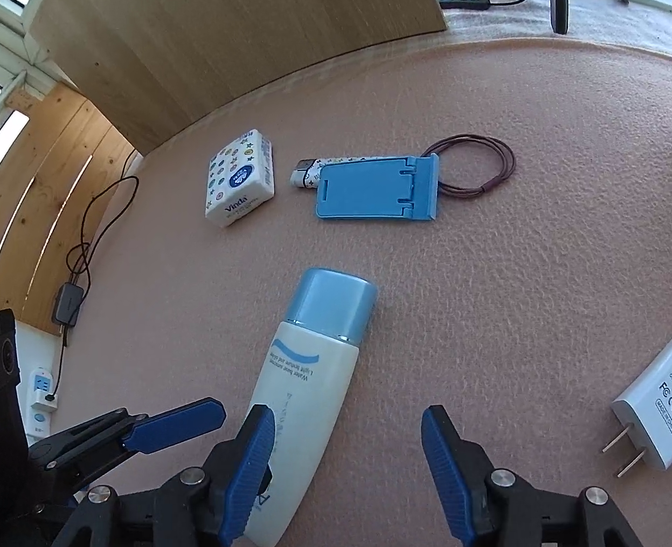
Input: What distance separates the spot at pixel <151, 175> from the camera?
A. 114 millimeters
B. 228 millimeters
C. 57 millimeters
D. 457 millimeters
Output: D
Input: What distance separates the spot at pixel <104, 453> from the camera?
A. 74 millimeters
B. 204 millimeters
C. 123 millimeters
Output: C
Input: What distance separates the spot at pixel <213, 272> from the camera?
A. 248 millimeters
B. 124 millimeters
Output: A
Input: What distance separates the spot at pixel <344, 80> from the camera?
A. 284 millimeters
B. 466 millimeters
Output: A
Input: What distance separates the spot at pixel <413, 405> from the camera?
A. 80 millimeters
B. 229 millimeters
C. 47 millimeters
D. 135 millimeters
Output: D
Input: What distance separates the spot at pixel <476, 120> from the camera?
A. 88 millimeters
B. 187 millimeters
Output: B
